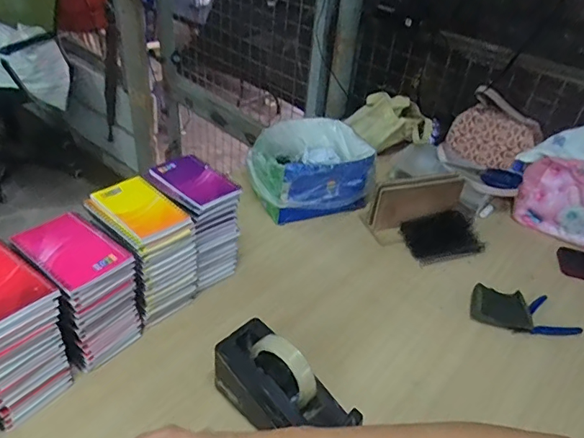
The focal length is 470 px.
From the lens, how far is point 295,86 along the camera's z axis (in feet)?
5.38

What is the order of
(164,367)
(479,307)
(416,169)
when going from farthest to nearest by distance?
(416,169), (479,307), (164,367)

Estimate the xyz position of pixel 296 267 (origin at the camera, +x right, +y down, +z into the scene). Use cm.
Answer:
(0.8, 9.1, 87.3)

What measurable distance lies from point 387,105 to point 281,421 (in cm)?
90.7

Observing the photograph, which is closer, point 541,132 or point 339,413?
point 339,413

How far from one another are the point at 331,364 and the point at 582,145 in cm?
80.0

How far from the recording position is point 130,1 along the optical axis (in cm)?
209.0

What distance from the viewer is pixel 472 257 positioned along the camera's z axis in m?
0.97

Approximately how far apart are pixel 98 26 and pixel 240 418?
2.50 metres

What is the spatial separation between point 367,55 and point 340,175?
0.62m

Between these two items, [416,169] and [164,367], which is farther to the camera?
[416,169]

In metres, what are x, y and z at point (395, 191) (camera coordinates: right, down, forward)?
(0.229, -0.060, 1.031)

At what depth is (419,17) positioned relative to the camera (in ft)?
4.00

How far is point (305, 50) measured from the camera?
4.979 ft

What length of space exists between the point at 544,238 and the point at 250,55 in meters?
1.20

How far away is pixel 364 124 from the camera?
1268 mm

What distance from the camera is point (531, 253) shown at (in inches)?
40.25

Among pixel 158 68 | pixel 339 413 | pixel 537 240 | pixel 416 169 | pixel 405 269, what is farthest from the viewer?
pixel 158 68

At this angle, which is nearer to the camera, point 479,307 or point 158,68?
point 479,307

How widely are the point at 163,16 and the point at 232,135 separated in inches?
28.44

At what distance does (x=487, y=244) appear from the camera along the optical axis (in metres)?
1.01

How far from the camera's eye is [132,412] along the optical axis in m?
0.63

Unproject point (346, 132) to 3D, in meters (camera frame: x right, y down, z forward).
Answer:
(0.126, -0.201, 1.091)
